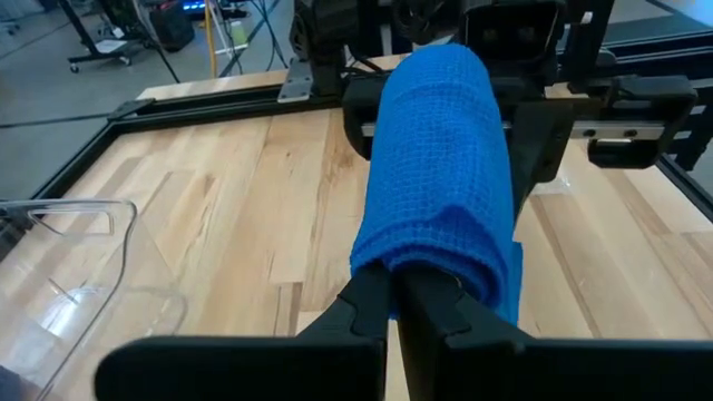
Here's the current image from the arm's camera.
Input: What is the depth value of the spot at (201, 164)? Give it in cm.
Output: 50.4 centimetres
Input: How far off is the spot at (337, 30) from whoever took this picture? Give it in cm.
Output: 48.8 centimetres
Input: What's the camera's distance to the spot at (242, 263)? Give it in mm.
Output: 360 millimetres
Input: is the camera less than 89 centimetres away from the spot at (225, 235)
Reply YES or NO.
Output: YES
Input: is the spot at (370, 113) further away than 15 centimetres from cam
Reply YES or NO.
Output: YES
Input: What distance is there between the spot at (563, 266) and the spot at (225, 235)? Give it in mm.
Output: 332 millimetres
